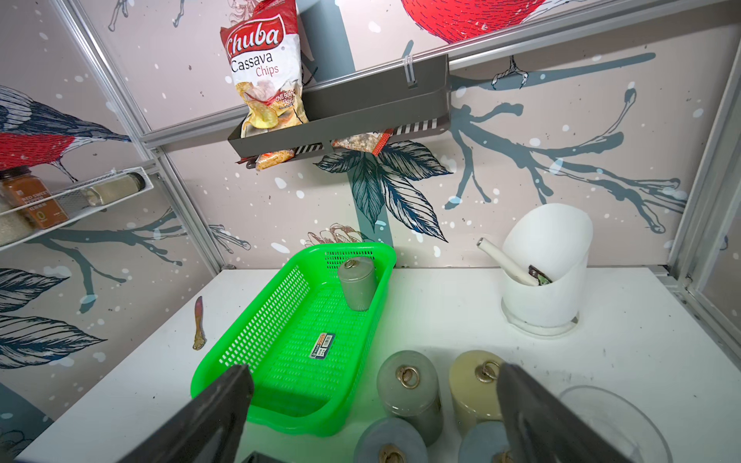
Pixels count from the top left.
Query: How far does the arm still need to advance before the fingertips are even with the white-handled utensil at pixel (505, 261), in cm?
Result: 28.9
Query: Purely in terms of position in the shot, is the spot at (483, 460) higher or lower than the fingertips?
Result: lower
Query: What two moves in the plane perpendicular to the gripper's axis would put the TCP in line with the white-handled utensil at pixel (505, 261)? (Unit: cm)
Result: right 21.0, down 14.0
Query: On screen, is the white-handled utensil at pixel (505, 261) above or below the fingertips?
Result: above
